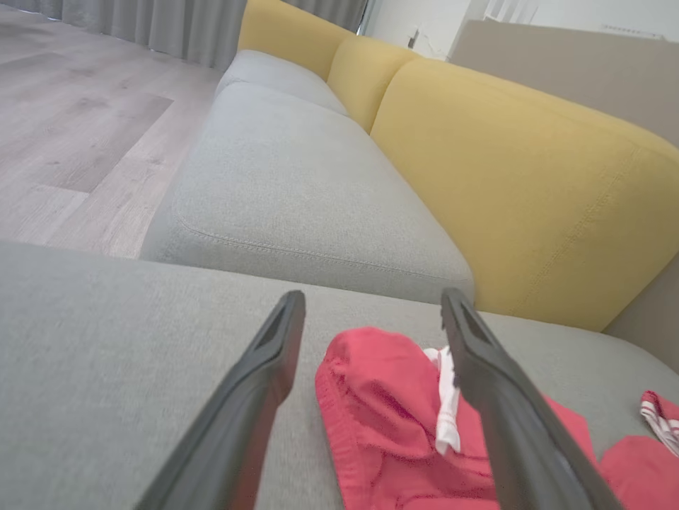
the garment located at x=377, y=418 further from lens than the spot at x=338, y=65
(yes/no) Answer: No.
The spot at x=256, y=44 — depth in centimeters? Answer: 243.8 cm.
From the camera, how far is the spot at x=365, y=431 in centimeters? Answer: 21.1 cm.
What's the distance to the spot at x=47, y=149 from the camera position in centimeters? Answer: 117.8 cm.
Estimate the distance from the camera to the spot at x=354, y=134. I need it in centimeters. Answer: 117.5 cm.
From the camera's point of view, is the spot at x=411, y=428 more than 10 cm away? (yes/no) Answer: Yes.
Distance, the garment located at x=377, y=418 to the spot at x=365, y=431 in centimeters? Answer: 1.1 cm.
